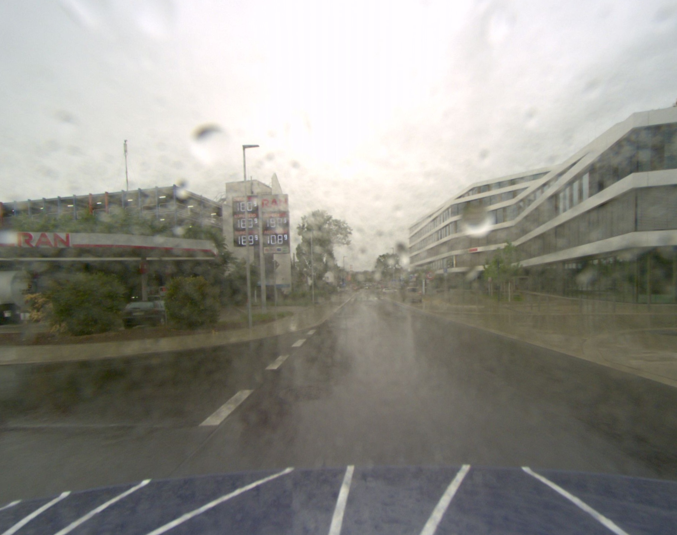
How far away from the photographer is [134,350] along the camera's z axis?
1127 cm

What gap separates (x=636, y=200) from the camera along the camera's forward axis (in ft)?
79.8

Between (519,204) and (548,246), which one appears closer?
(548,246)

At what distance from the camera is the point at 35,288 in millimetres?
23167

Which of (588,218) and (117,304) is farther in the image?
(588,218)

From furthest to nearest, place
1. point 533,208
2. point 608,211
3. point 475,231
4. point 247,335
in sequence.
point 475,231, point 533,208, point 608,211, point 247,335

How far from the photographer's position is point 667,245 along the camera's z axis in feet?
75.9

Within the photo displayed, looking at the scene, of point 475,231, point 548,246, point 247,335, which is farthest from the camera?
point 475,231

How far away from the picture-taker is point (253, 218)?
21.4 meters

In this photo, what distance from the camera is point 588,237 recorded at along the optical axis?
107ft

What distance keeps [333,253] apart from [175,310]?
4999 centimetres

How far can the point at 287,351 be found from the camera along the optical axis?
32.6ft

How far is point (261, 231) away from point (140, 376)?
14441 mm

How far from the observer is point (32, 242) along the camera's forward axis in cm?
2088

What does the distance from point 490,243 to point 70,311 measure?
74.6 meters

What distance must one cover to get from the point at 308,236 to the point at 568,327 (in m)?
60.6

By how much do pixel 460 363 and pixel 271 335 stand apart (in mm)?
8567

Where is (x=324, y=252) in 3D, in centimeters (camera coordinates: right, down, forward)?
(-235, -241, 6134)

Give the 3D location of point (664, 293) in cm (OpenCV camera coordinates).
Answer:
(3597, 291, 3609)

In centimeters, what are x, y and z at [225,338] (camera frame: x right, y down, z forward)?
(-431, 275, 1308)

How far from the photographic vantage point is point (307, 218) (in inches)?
2908

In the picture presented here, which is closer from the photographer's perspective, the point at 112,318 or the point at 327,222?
the point at 112,318

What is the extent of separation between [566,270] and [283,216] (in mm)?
37719
